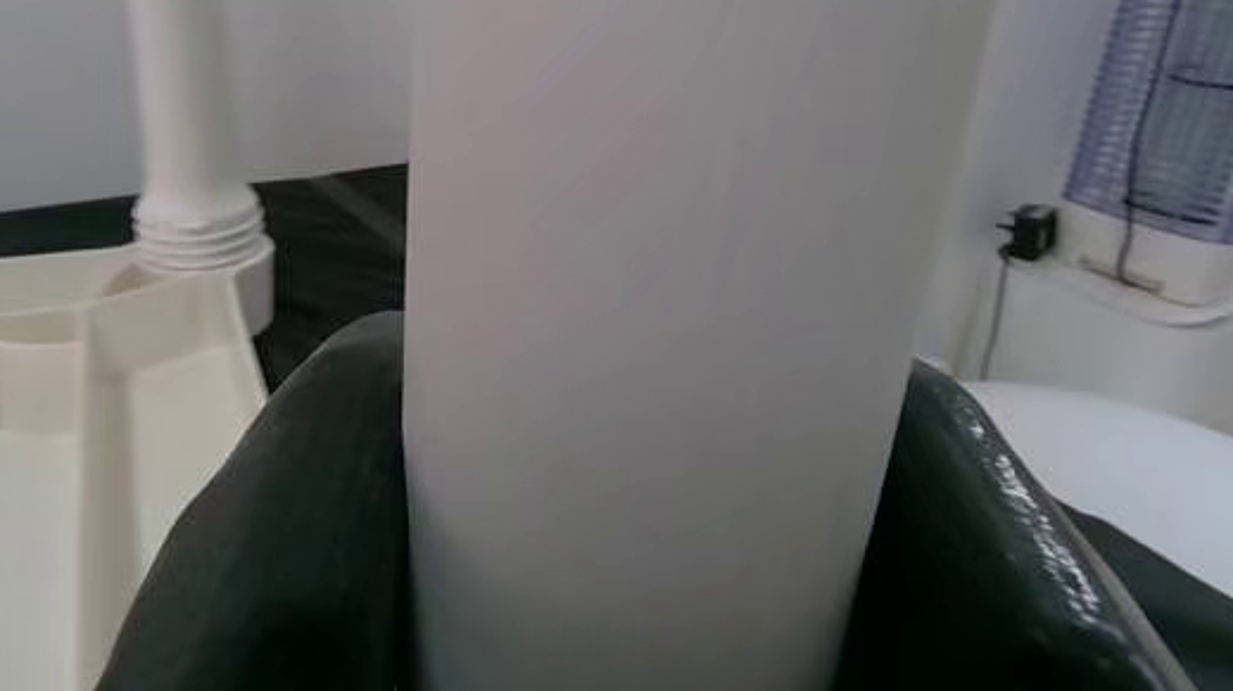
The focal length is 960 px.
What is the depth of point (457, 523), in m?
0.062
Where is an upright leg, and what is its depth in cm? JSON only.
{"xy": [711, 233], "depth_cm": 5.5}
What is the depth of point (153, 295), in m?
0.377
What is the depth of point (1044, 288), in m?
0.993
